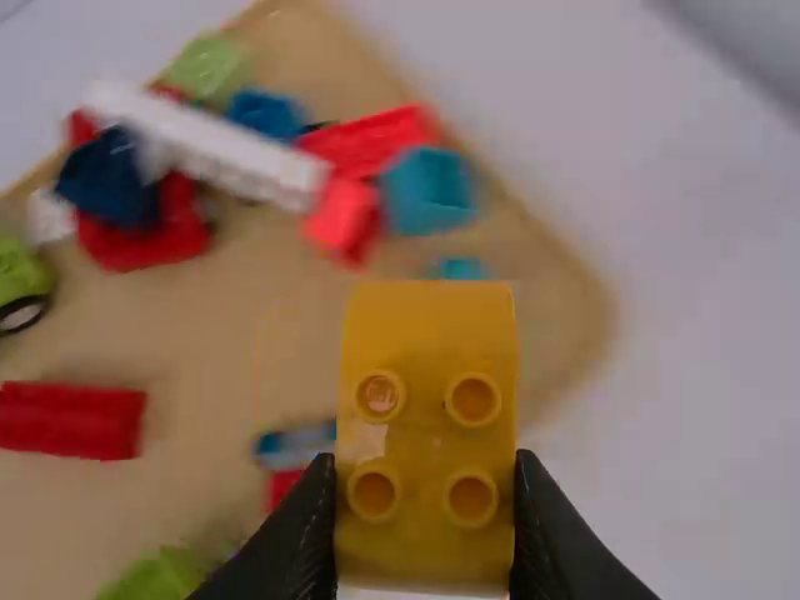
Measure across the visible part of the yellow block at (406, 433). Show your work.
Real size ≈ 3.2 cm
Endpoints: (337, 431), (517, 437)
Apparent size = √((517 − 337)² + (437 − 431)²) = 180 px
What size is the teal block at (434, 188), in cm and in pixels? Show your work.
Real size ≈ 4.5 cm
Endpoints: (381, 200), (469, 181)
Apparent size = √((469 − 381)² + (200 − 181)²) = 90 px
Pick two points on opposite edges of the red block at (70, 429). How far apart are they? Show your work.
Real size ≈ 3.2 cm
Endpoints: (68, 456), (74, 385)
Apparent size = √((74 − 68)² + (456 − 385)²) = 71 px
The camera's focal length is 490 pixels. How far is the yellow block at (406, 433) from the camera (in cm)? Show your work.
Distance = focal length × real size / apparent size = 490 × 3.2 / 180 = 8.7 cm
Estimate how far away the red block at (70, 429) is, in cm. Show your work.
Distance = focal length × real size / apparent size = 490 × 3.2 / 71 = 22.1 cm
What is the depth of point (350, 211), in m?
0.215
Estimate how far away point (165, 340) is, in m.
0.246
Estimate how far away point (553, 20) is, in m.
0.262
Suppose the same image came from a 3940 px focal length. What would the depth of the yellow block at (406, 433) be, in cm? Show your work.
Distance = focal length × real size / apparent size = 3940 × 3.2 / 180 = 70.0 cm
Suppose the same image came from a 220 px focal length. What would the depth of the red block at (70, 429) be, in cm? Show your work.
Distance = focal length × real size / apparent size = 220 × 3.2 / 71 = 9.9 cm
